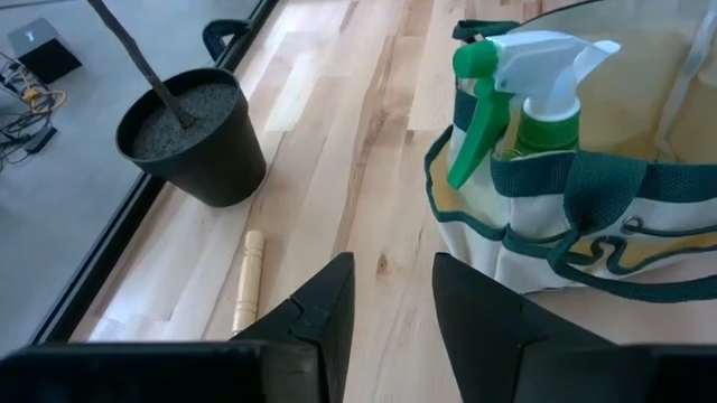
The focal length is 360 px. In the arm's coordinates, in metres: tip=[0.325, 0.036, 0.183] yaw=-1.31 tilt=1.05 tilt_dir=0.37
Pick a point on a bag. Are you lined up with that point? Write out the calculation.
Bag: pixel (588, 216)
Spot straight below the gripper: (428, 397)
Gap right in the picture ~ 0.089 m
Gap up in the picture ~ 0.052 m
Picture right, in the arm's axes = (cos(yaw), sin(yaw)) = (cos(-1.31), sin(-1.31)) = (0.258, -0.966)
Picture up, in the arm's axes = (-sin(yaw), cos(yaw)) = (0.966, 0.258)
Move = gap right * picture right + gap up * picture up = 0.089 * (0.258, -0.966) + 0.052 * (0.966, 0.258) = (0.073, -0.073) m
Target = tip + move = (0.325, 0.036) + (0.073, -0.073) = (0.398, -0.037) m
Length of the move = sqrt(0.073**2 + (-0.073)**2) = 0.103 m
Lined up (within 0.02 m)? 0.103 >= 0.02, so no
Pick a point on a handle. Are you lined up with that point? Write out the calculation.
Handle: pixel (606, 177)
Spot straight below the gripper: (428, 397)
Gap right in the picture ~ 0.094 m
Gap up in the picture ~ 0.058 m
Picture right, in the arm's axes = (cos(yaw), sin(yaw)) = (cos(-1.31), sin(-1.31)) = (0.258, -0.966)
Picture up, in the arm's axes = (-sin(yaw), cos(yaw)) = (0.966, 0.258)
Move = gap right * picture right + gap up * picture up = 0.094 * (0.258, -0.966) + 0.058 * (0.966, 0.258) = (0.080, -0.076) m
Target = tip + move = (0.325, 0.036) + (0.080, -0.076) = (0.405, -0.040) m
Length of the move = sqrt(0.080**2 + (-0.076)**2) = 0.110 m
Lined up (within 0.02 m)? 0.110 >= 0.02, so no
